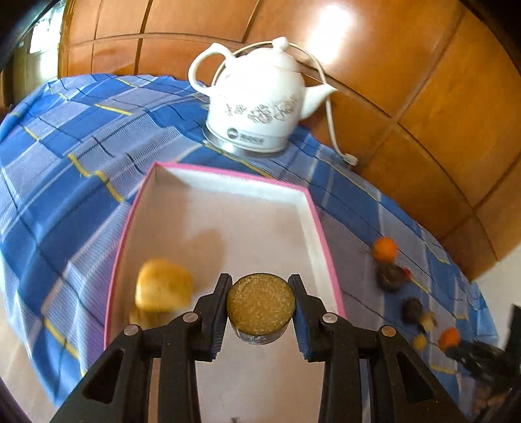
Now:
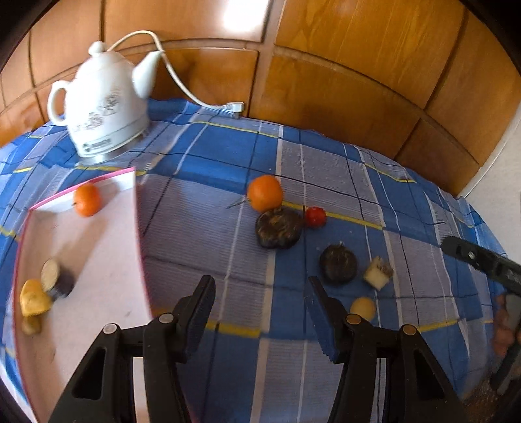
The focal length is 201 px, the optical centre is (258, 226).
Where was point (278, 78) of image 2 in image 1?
[390, 151]
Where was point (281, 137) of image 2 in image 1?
[380, 201]
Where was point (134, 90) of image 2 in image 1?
[301, 108]
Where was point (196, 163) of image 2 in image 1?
[337, 205]
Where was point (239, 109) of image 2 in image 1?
[354, 163]
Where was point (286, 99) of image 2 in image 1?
[387, 169]
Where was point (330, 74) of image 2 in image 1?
[424, 163]
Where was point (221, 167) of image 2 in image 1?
[352, 215]
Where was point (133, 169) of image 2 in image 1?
[306, 190]
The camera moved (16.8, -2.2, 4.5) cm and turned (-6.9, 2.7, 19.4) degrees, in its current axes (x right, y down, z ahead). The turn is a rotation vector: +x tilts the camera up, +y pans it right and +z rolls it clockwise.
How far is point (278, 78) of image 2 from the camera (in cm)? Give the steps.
Same point in image 1: (390, 151)
Lens distortion: too large to triangulate
Depth by eye ≈ 30.8 cm
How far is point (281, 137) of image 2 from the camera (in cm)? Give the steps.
Same point in image 1: (380, 201)
Lens distortion: too large to triangulate
Depth by eye ≈ 33.4 cm
